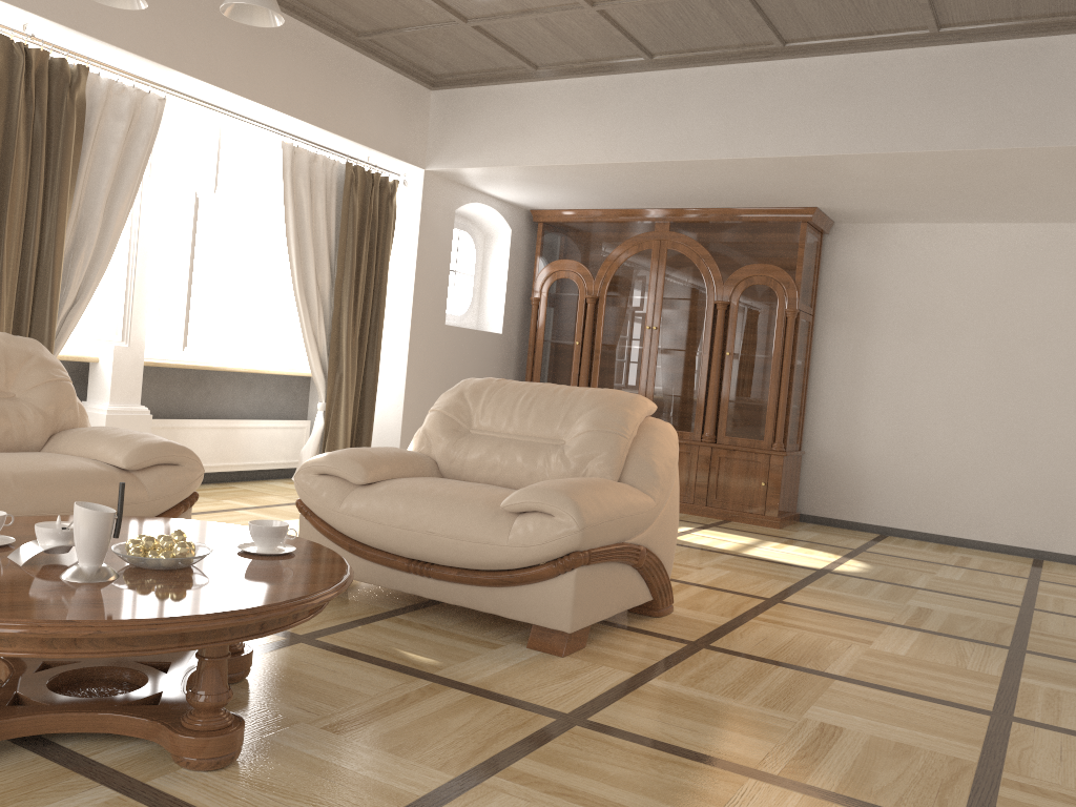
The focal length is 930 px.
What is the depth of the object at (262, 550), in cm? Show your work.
Edges: (237, 547), (295, 550)
True size ≈ 15.5 cm
Apparent size = √((295 - 237)² + (550 - 547)²) = 58 px
Depth = focal length × true size / apparent size = 930 × 15.5 / 58 = 248.5 cm
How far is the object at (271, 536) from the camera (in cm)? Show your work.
Edges: (249, 528), (289, 528)
True size ≈ 10.7 cm
Apparent size = 289 - 249 = 40 px
Depth = focal length × true size / apparent size = 930 × 10.7 / 40 = 248.8 cm
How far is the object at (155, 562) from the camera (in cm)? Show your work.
Edges: (111, 549), (210, 551)
True size ≈ 23.6 cm
Apparent size = √((210 - 111)² + (551 - 549)²) = 99 px
Depth = focal length × true size / apparent size = 930 × 23.6 / 99 = 221.7 cm
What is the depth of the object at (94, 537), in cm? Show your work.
Edges: (99, 503), (87, 583)
True size ≈ 17.8 cm
Apparent size = √((99 - 87)² + (583 - 503)²) = 81 px
Depth = focal length × true size / apparent size = 930 × 17.8 / 81 = 204.4 cm
